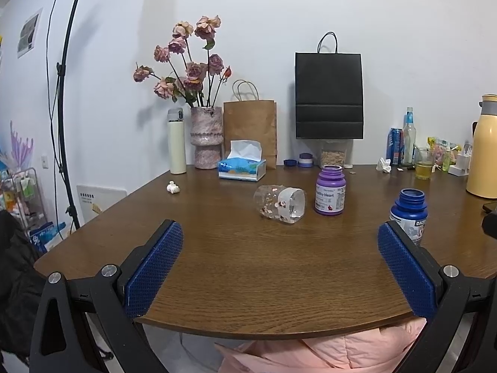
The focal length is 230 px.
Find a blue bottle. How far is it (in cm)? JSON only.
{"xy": [409, 211], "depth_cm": 29.6}
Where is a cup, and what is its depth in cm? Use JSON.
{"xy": [423, 158], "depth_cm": 74.8}
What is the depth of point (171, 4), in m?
0.835
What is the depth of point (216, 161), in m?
0.879
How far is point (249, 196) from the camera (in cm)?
58.7
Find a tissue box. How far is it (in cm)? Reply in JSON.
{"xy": [234, 168], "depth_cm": 71.8}
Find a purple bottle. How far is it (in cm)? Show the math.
Location: (330, 197)
Edge pixels: (328, 215), (333, 165)
Span in pixels = sqrt((333 - 328)**2 + (215 - 165)**2) = 50 px
True span ~ 10.5 cm
Depth = focal length * true span / span in pixels = 230 * 10.5 / 50 = 48.3 cm
